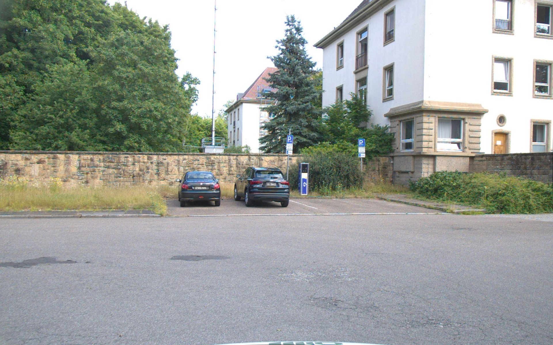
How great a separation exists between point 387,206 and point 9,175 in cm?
1881

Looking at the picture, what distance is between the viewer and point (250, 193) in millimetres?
19160

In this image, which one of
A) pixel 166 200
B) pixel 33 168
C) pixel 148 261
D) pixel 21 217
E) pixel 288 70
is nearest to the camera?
pixel 148 261

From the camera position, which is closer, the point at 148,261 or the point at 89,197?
the point at 148,261

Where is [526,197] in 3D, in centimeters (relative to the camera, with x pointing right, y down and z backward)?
(1032, 111, -1956)

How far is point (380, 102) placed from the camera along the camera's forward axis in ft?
103

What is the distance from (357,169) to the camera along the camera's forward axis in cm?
2597

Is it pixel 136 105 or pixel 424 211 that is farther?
pixel 136 105

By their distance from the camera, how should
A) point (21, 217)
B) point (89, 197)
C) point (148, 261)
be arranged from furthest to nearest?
point (89, 197)
point (21, 217)
point (148, 261)

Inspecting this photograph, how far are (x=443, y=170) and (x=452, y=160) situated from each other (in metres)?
1.45

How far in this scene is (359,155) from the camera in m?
26.7

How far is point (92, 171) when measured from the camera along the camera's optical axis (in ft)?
81.2

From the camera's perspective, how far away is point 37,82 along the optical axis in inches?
1529

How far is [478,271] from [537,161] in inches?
725

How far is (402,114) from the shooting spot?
28.7 meters

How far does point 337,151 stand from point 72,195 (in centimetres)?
1559

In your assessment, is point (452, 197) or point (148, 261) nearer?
point (148, 261)

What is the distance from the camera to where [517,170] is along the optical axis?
23886mm

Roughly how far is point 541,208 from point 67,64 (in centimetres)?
3803

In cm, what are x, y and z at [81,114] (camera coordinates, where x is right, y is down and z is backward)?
(-1473, -387, -3434)

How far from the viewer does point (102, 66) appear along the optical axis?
36433 mm

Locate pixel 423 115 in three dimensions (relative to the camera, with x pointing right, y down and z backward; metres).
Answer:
(8.08, -2.96, -26.41)

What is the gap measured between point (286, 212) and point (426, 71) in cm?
1405
